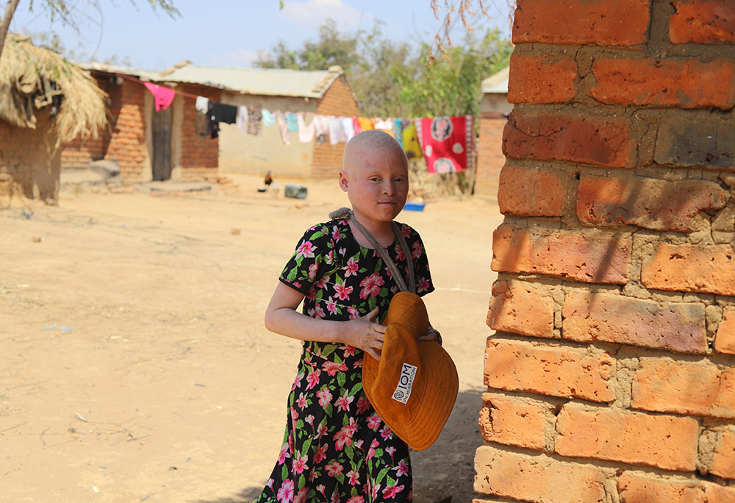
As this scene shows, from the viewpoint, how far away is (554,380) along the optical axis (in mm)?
1676

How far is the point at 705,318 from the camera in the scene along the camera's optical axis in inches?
62.2

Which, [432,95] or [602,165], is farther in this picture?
[432,95]

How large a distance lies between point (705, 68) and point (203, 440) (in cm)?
281

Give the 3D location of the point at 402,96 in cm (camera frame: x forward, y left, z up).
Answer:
(2217, -110, 486)

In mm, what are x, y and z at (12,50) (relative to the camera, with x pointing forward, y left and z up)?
(10359, 5201, 2948)

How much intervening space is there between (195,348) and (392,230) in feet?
10.2

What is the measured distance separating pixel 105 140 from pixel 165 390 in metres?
13.1

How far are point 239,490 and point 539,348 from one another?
180 cm

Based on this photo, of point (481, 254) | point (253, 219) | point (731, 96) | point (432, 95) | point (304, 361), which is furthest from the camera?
point (432, 95)

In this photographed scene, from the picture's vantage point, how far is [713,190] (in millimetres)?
1561

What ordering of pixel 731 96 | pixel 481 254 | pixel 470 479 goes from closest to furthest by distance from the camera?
pixel 731 96
pixel 470 479
pixel 481 254

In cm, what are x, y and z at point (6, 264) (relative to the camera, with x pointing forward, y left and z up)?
(703, 359, -13)

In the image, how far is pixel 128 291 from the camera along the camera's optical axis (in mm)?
6445

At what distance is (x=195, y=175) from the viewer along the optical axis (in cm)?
1862

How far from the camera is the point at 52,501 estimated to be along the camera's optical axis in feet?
8.92

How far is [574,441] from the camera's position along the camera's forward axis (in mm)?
1667

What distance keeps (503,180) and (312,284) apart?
2.19 feet

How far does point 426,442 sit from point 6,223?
30.4 feet

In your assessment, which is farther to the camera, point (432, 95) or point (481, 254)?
point (432, 95)

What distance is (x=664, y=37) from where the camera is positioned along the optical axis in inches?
62.2

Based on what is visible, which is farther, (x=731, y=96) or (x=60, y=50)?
(x=60, y=50)

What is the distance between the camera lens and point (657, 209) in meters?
1.59
